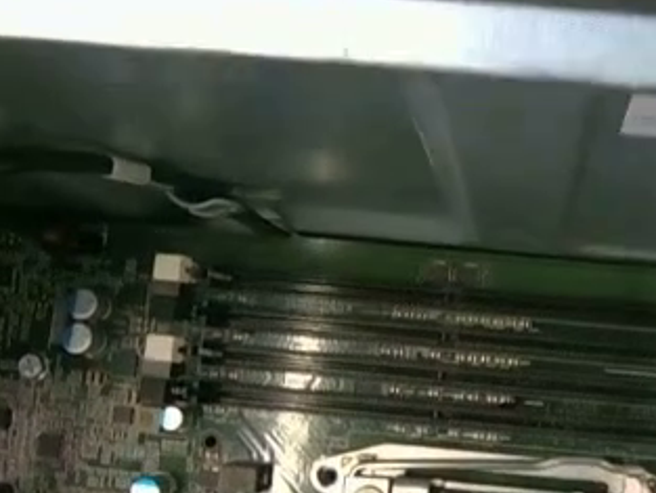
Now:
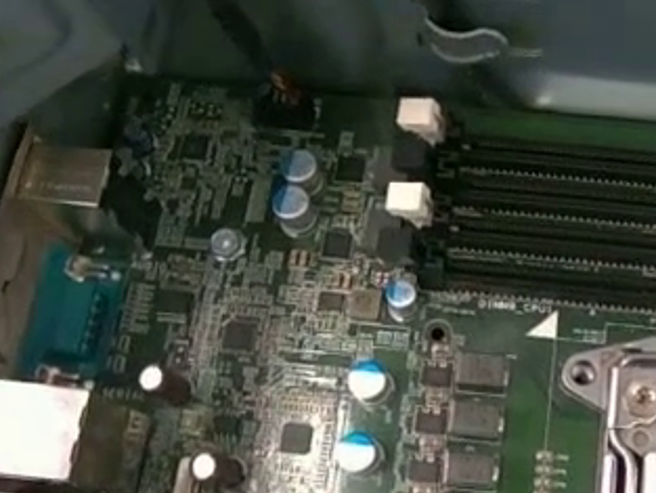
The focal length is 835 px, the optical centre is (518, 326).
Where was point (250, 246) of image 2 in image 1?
[54, 366]
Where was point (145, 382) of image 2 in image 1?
out of view
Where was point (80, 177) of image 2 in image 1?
out of view
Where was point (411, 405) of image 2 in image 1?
out of view
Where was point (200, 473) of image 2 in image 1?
out of view
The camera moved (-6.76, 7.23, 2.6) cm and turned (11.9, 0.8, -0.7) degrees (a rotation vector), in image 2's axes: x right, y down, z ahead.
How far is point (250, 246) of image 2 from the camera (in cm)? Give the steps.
Match in image 1: (54, 366)
Lens distortion: small
Without the rotation = (54, 366) rotated by (-11.9, -0.8, 0.7) degrees = (22, 539)
Parallax in y = 539 - 246 = 293 px
Pixels from centre = 539 - 326 = 213 px
Depth = (focal length * move down - pixels from centre * move ahead) / parallax = (835 * 7.23 - 213 * 2.6) / 293 = (6037.05 - 553.8) / 293 = 5483.25 / 293 = 18.7 cm
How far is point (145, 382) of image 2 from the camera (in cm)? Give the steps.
Match in image 1: out of view, so can't triangulate
Depth: about 16.6 cm
